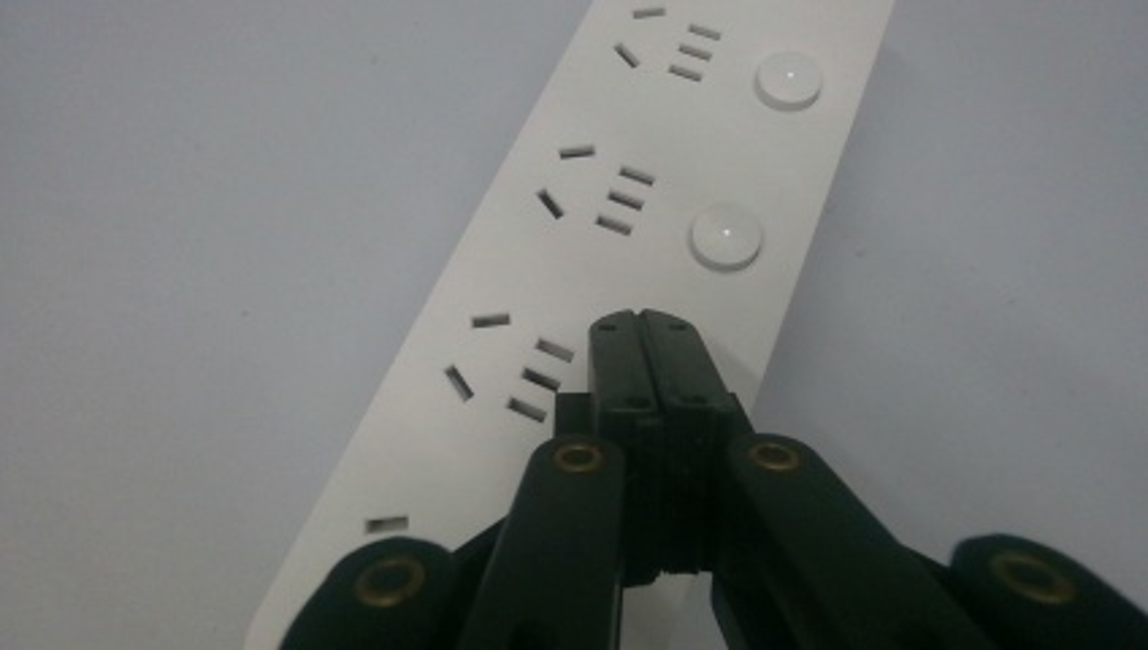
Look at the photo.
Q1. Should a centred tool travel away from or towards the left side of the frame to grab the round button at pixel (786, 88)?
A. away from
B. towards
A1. A.

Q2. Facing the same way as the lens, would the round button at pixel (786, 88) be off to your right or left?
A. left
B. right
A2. B.

